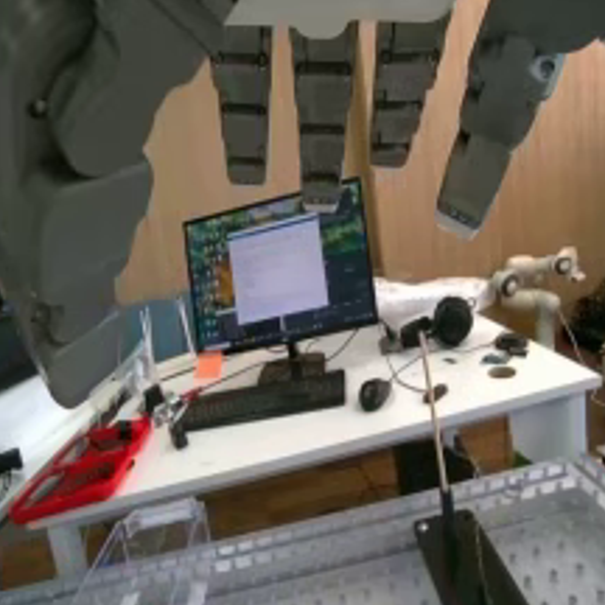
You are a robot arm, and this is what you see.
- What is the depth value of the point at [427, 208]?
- 2519 millimetres
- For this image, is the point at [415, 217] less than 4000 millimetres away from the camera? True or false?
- True
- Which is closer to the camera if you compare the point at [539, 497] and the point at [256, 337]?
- The point at [539, 497]
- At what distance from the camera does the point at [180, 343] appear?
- 2583 millimetres
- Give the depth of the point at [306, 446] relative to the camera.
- 788 millimetres
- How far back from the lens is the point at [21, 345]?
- 1108 millimetres
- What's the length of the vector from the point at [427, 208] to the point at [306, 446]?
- 2032 millimetres
